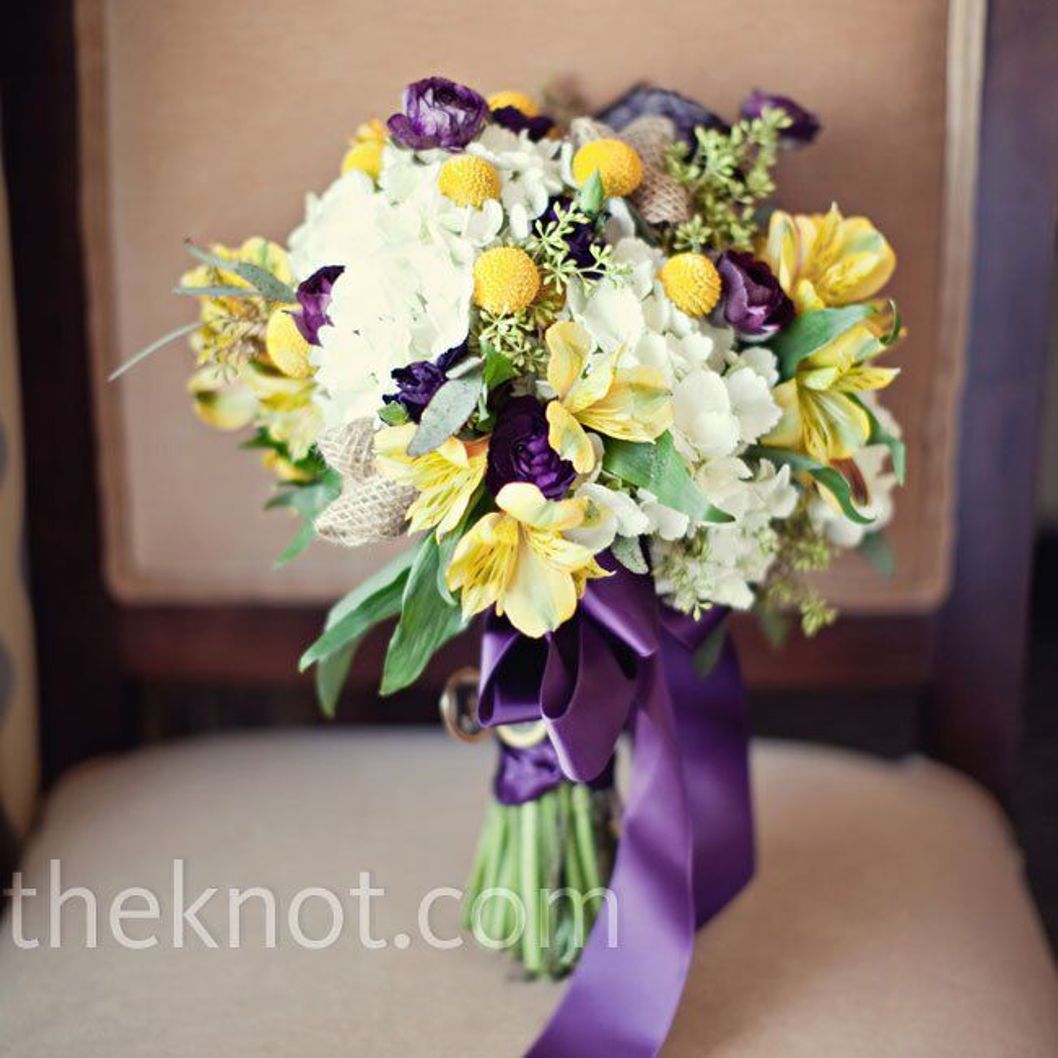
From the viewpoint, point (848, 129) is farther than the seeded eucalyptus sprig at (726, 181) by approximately 128 millimetres.
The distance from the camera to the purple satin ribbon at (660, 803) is 733 millimetres.
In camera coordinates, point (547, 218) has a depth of 667 millimetres.
